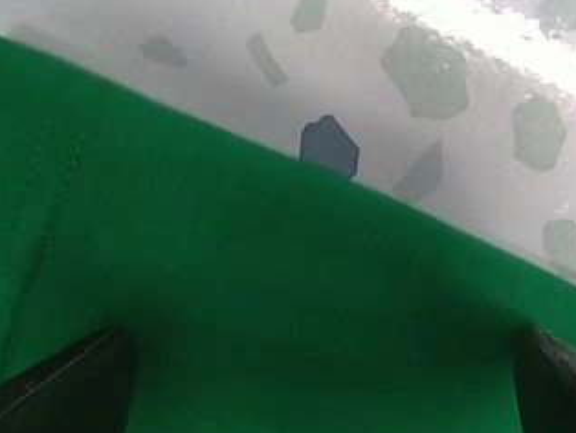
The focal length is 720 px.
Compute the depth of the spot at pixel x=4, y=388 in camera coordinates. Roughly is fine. It's 11 centimetres away.
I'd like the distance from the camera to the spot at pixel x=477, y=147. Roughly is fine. Roughly 14 centimetres.
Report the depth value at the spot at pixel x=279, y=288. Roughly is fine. I'd say 15 centimetres.
